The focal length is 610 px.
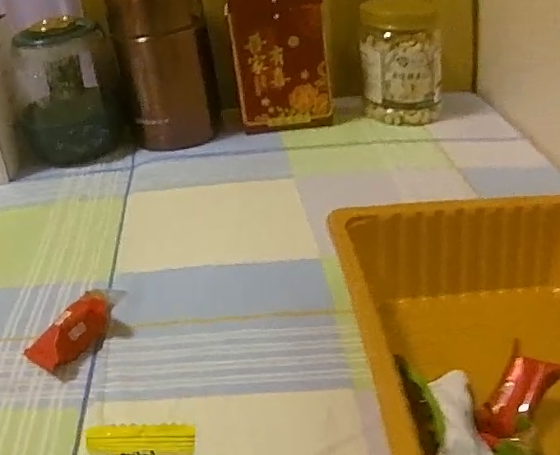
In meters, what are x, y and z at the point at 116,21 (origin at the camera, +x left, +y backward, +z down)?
(0.173, -0.652, -0.237)

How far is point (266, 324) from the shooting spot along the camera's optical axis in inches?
17.10

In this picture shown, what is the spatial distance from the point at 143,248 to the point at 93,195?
0.134 m

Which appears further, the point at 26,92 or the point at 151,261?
the point at 26,92

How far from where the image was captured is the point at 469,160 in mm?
648

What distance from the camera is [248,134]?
28.70 inches

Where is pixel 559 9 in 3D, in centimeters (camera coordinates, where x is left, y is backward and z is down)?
(-30.3, -57.7, -23.6)

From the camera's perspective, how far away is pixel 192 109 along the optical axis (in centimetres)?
69.9

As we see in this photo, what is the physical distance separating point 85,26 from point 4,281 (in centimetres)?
31.9

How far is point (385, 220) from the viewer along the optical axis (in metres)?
0.431

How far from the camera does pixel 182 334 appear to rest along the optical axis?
1.406ft

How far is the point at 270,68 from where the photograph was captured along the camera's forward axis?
68.8 cm

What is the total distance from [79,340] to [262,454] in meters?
0.162

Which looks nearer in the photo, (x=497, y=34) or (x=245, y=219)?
(x=245, y=219)

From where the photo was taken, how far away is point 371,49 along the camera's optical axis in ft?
2.321

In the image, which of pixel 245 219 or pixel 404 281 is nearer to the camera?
pixel 404 281

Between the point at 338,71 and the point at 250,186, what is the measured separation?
26.3cm
